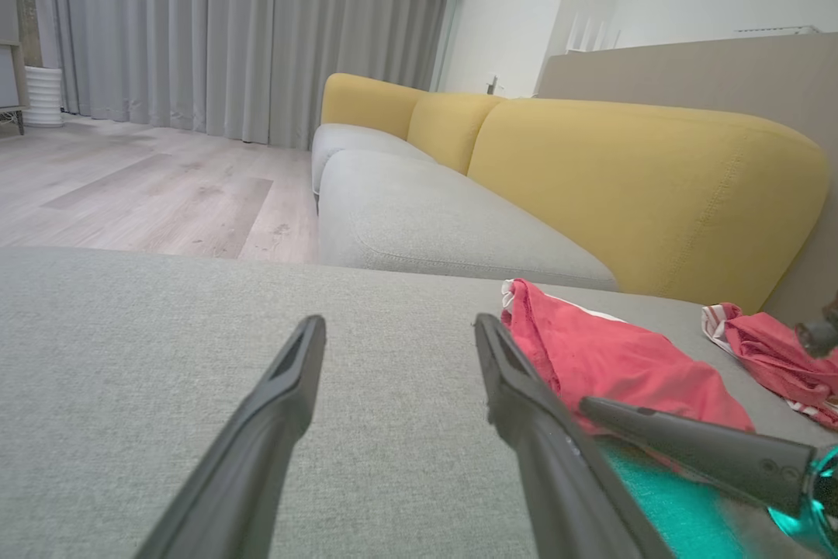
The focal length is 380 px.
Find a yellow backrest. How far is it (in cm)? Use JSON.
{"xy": [681, 189], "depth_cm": 69.9}
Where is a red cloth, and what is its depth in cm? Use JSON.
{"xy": [595, 355], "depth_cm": 24.3}
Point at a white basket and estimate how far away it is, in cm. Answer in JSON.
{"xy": [43, 115], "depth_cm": 226.3}
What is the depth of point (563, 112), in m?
1.09
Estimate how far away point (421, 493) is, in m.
0.19
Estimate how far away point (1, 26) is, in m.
2.02
